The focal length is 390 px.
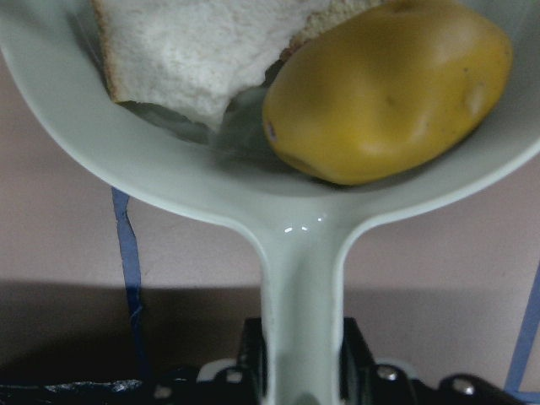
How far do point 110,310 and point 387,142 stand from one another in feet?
0.65

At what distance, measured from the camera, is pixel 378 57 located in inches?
5.12

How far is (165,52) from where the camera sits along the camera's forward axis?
6.38 inches

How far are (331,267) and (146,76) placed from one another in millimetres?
110

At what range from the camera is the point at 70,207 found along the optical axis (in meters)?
0.22

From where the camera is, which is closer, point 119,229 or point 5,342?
point 119,229

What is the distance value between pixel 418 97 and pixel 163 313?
19.2cm

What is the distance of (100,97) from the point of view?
0.16 m

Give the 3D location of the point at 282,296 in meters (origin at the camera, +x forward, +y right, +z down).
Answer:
(0.145, 0.004, 0.035)

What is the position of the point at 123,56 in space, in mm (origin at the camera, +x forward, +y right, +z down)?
(162, -61, -60)

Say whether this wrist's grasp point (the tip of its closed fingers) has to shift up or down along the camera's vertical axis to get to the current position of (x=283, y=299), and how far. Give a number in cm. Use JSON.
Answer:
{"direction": "up", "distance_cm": 2.2}

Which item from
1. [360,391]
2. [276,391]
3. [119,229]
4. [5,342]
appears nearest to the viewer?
[360,391]

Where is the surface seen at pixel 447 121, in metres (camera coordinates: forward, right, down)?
(0.132, 0.059, -0.027)

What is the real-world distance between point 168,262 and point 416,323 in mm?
154

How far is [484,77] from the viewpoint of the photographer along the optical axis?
0.434ft

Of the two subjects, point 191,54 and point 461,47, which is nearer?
point 461,47

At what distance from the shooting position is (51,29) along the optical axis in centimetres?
14.9

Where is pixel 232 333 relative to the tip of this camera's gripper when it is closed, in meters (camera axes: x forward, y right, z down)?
(0.086, -0.036, 0.025)

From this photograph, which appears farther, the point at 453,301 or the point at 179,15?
the point at 453,301

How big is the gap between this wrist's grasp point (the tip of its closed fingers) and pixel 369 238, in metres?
0.08

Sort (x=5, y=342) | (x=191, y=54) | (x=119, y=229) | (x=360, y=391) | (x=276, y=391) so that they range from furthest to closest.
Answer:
1. (x=5, y=342)
2. (x=119, y=229)
3. (x=191, y=54)
4. (x=276, y=391)
5. (x=360, y=391)

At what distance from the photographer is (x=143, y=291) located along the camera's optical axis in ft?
0.78

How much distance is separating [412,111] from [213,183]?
80 mm

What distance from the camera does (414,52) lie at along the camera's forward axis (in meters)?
0.13

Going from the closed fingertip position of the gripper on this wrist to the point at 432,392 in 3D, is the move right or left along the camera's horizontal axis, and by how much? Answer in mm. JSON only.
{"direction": "right", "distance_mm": 34}

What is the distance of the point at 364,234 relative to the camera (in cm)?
22.1

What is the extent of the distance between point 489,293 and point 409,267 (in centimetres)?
5.1
